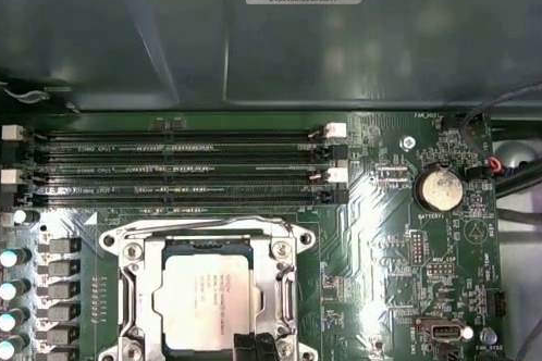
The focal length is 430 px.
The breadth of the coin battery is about 24 mm.
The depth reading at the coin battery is 206 mm.
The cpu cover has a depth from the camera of 199 mm.
